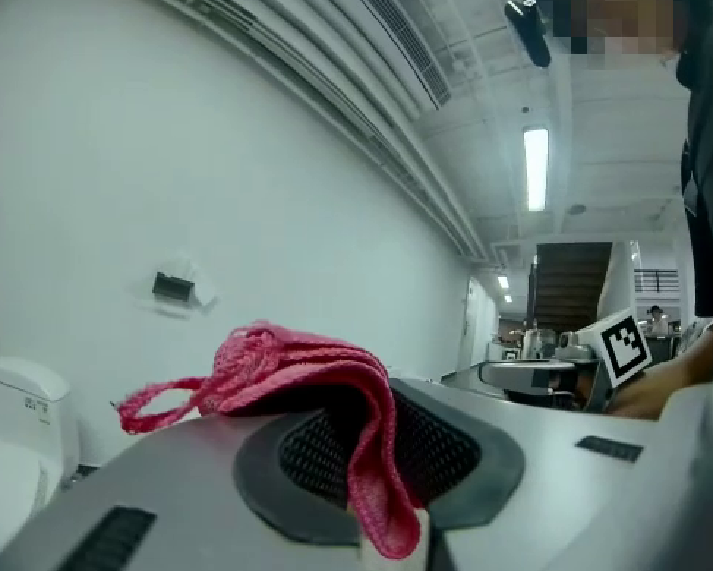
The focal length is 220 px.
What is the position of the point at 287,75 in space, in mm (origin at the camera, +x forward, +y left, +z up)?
(1021, 463, 1307)

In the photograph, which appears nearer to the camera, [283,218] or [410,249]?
[283,218]

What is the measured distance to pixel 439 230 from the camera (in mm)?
2819

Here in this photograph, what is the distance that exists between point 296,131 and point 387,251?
3.983 feet

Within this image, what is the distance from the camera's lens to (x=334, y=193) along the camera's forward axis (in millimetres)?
1476

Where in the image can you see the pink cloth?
(308,359)

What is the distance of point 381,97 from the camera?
110.1 centimetres

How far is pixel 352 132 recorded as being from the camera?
4.737 ft

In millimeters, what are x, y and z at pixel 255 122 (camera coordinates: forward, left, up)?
(1007, 588, 906)

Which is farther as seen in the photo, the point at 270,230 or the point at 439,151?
the point at 439,151

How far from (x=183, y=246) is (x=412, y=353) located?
7.474 feet

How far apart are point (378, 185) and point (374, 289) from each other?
0.924 meters

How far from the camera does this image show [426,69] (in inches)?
36.12

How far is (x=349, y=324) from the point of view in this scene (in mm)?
1661

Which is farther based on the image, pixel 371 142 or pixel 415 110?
pixel 371 142

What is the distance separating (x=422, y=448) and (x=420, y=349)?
2.675m

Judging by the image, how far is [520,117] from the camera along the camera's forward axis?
45.37 inches

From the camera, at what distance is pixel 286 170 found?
1191 mm
